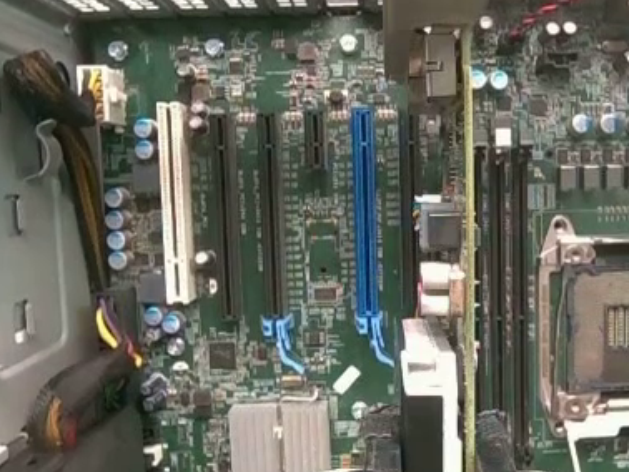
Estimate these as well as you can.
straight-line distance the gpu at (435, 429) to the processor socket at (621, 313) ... 20.3 centimetres
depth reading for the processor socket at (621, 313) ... 28.6 centimetres
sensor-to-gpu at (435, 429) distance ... 12.1 centimetres
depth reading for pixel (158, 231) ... 30.3 centimetres
